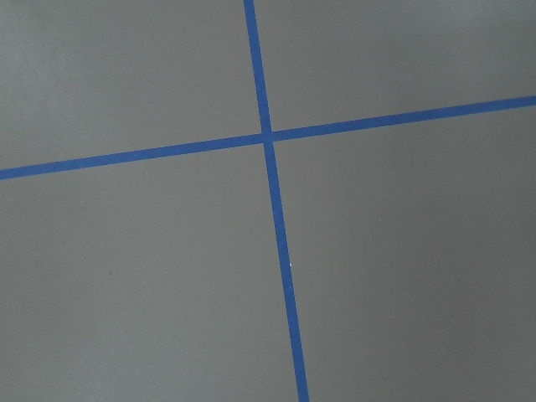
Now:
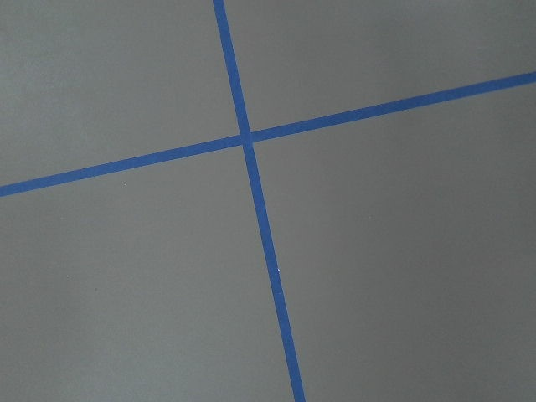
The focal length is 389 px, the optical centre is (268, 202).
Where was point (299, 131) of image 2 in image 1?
[318, 133]
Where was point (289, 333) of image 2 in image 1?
[296, 327]
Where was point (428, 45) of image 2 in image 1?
[442, 63]
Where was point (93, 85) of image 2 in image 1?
[123, 76]
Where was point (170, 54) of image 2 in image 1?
[200, 52]
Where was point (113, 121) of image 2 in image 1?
[140, 112]
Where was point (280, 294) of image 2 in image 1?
[290, 288]
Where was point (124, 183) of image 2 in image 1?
[146, 172]
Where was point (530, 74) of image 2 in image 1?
[533, 97]
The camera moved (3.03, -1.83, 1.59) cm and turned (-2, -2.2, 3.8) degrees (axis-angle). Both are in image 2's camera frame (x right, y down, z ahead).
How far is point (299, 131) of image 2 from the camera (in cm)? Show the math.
Match in image 1: (318, 133)
Lens distortion: small
With the camera's turn undone = (318, 133) rotated by (2, 2.2, -3.8) degrees = (328, 115)
Parallax in x = 328 − 299 = 29 px
Pixels from centre = 328 − 268 = 60 px
Depth = (focal length × move right − pixels from centre × move ahead) ÷ parallax = (389 × 3.03 − 60 × 1.59) ÷ 29 = (1178.67 − 95.4) ÷ 29 = 1083.27 ÷ 29 = 37.4 cm
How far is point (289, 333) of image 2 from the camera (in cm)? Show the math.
Match in image 1: (296, 327)
Lens distortion: small
With the camera's turn undone = (296, 327) rotated by (2, 2.2, -3.8) degrees = (318, 310)
Parallax in x = 318 − 289 = 29 px
Pixels from centre = 318 − 268 = 50 px
Depth = (focal length × move right − pixels from centre × move ahead) ÷ parallax = (389 × 3.03 − 50 × 1.59) ÷ 29 = (1178.67 − 79.5) ÷ 29 = 1099.17 ÷ 29 = 37.9 cm
